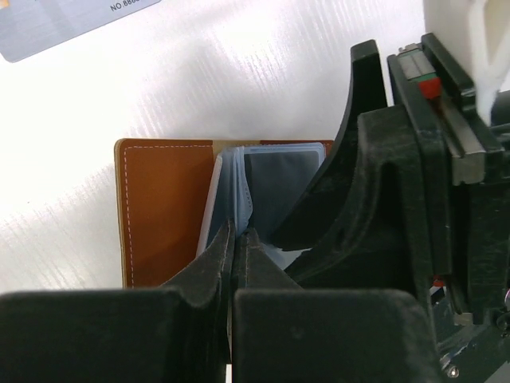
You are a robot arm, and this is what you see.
Which gripper side, right or left, should face the silvery light-blue card seen at (34,25) for a sideways push, as the camera sees it? left
If the robot kept only the right half of the image, would the part of the brown leather cover seen at (163,175) still be visible? no
If this photo were cropped to just its right half, would most of the brown leather cover seen at (163,175) survive the crop? no
